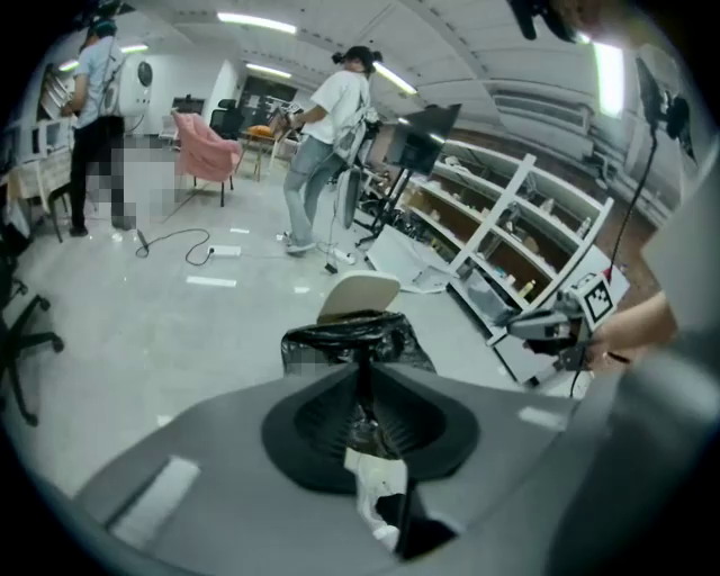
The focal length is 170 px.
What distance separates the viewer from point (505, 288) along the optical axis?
5.029 ft

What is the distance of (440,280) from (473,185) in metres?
1.82

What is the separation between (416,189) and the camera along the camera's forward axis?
2620mm

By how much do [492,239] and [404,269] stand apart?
6.106ft

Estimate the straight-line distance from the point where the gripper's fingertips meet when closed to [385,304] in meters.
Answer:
0.36

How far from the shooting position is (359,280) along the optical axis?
347 mm

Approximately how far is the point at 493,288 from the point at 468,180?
1.68 m

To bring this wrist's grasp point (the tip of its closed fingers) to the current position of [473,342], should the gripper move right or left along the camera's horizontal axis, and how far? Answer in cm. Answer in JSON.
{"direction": "right", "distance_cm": 115.3}

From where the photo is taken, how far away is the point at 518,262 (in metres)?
1.85

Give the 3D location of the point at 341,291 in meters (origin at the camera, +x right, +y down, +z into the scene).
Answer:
(-0.042, 0.021, 0.352)

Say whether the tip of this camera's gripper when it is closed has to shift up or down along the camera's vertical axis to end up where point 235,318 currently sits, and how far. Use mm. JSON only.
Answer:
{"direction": "down", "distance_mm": 130}

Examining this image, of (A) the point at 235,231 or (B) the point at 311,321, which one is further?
(A) the point at 235,231

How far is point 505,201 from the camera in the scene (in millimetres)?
1514

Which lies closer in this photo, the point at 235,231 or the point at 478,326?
the point at 235,231

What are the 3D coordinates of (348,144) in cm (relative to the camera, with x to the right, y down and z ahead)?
(-8.2, -83.4, 86.2)

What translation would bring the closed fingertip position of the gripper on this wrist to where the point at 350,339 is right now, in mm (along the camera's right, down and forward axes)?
(-34, 80, 273)

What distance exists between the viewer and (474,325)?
181.0 centimetres

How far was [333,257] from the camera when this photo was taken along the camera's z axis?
1.55m

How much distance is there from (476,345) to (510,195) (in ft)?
5.77

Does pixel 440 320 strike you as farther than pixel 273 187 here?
No

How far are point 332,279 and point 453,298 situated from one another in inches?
66.25

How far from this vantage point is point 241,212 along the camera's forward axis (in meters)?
1.43

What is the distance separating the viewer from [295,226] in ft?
3.81

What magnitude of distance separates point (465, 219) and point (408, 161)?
1617mm

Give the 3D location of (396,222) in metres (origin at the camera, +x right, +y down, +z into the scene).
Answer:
(0.595, -1.023, 2.776)

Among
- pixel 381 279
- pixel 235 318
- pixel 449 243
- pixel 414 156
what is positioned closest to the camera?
pixel 381 279

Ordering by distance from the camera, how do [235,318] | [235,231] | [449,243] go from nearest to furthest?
[235,318] → [235,231] → [449,243]
